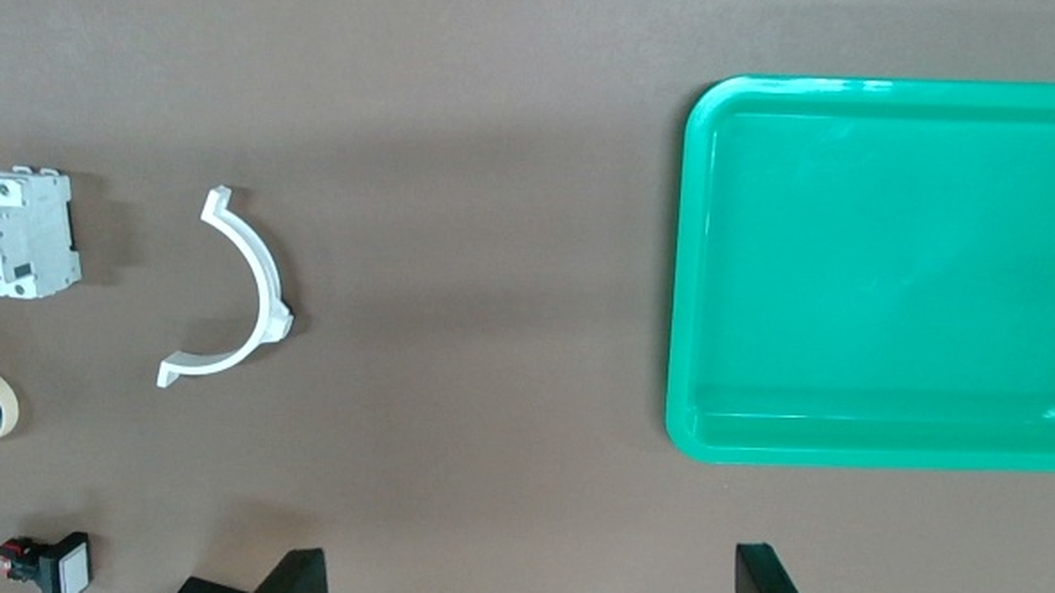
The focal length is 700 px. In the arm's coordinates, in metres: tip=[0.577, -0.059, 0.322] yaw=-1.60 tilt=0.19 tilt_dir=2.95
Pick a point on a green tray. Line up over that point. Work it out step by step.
Green tray: pixel (914, 257)
Going straight down, the gripper lands at: (571, 250)
Gap right in the image ≈ 0.237 m
Gap up in the image ≈ -0.006 m
Image right, in the arm's axes = (cos(yaw), sin(yaw)) = (cos(-1.60), sin(-1.60)) = (-0.029, -1.000)
Image up, in the arm's axes = (-sin(yaw), cos(yaw)) = (1.000, -0.029)
Move = gap right · image right + gap up · image up = 0.237 · (-0.029, -1.000) + (-0.006) · (1.000, -0.029) = (-0.013, -0.237) m
New position = tip + move = (0.577, -0.059) + (-0.013, -0.237) = (0.564, -0.296) m
Distance to move = √((-0.013)² + (-0.237)²) = 0.237 m
Already lined up (within 0.02 m)? 0.237 ≥ 0.02, so no
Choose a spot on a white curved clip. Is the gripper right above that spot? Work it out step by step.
White curved clip: pixel (273, 325)
Going straight down, the gripper lands at: (571, 250)
Gap right in the image ≈ -0.208 m
Gap up in the image ≈ -0.048 m
Image right, in the arm's axes = (cos(yaw), sin(yaw)) = (cos(-1.60), sin(-1.60)) = (-0.029, -1.000)
Image up, in the arm's axes = (-sin(yaw), cos(yaw)) = (1.000, -0.029)
Move = gap right · image right + gap up · image up = -0.208 · (-0.029, -1.000) + (-0.048) · (1.000, -0.029) = (-0.042, 0.209) m
New position = tip + move = (0.577, -0.059) + (-0.042, 0.209) = (0.535, 0.150) m
Distance to move = √((-0.042)² + 0.209²) = 0.213 m
Lined up (within 0.02 m)? 0.213 ≥ 0.02, so no
